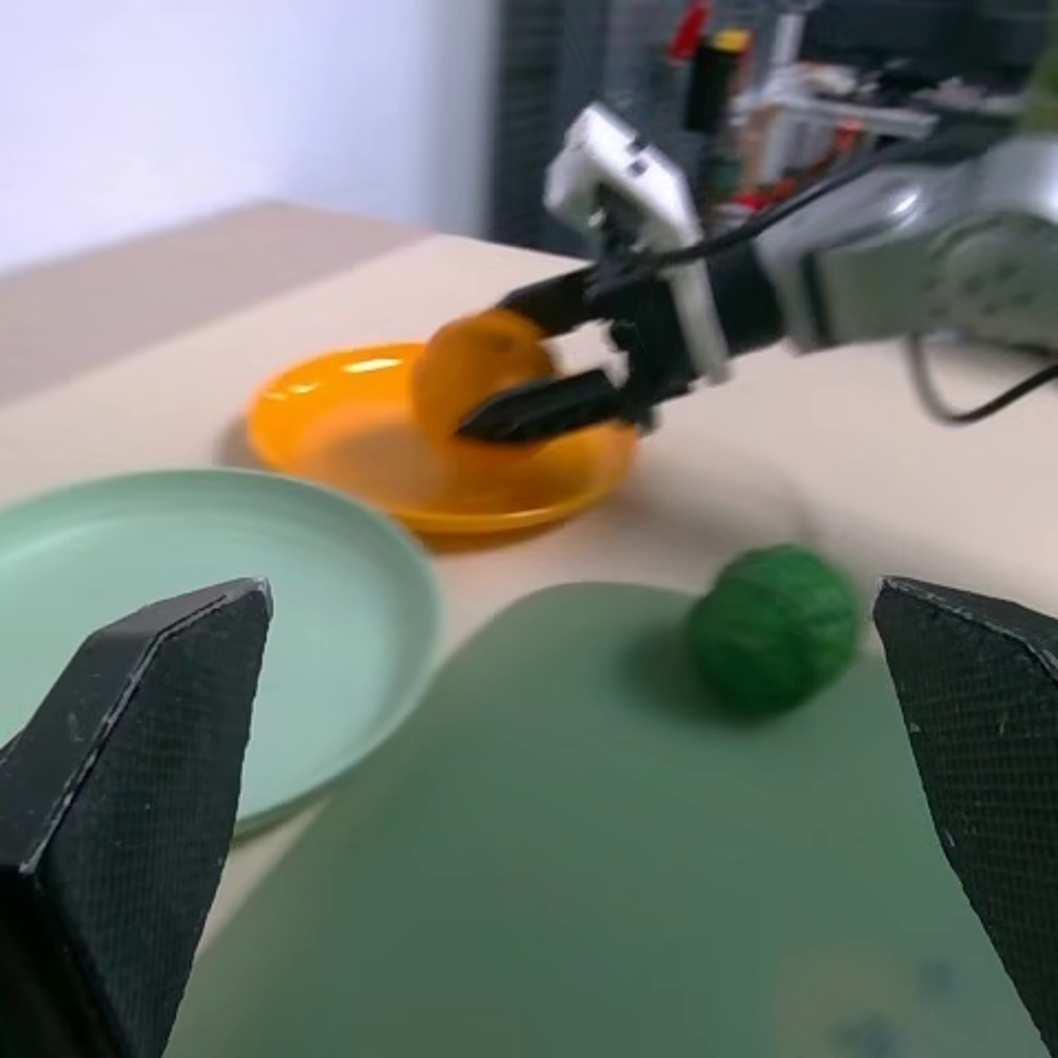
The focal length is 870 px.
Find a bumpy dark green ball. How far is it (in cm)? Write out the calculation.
Location: (774, 629)
Opposite edges: (714, 689), (834, 569)
Span in pixels = √((834 - 714)² + (689 - 569)²) = 170 px
Real span ≈ 5.7 cm
Distance = focal length · real span / span in pixels = 870 · 5.7 / 170 = 29.2 cm
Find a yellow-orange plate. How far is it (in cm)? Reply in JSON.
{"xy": [329, 419], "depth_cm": 47.3}
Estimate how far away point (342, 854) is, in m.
0.246
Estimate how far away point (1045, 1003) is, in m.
0.071
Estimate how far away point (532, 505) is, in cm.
40.6
